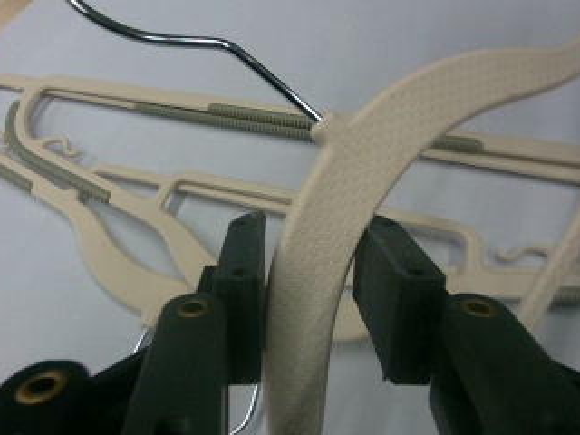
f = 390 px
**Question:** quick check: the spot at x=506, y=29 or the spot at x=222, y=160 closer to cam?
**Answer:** spot at x=222, y=160

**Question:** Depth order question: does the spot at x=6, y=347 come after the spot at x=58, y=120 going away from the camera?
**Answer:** No.

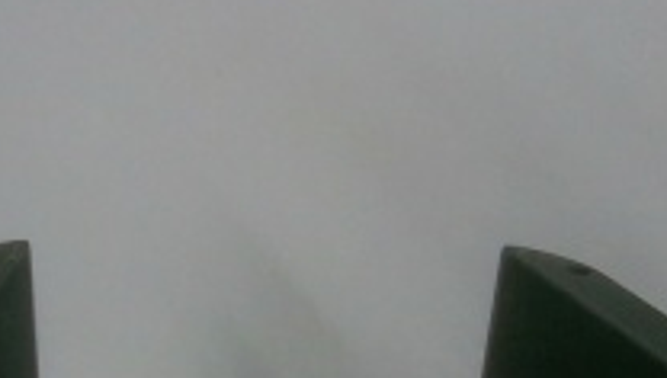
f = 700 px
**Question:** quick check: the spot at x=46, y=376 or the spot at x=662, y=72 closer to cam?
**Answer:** spot at x=46, y=376

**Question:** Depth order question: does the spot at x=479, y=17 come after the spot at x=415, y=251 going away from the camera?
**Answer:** Yes.

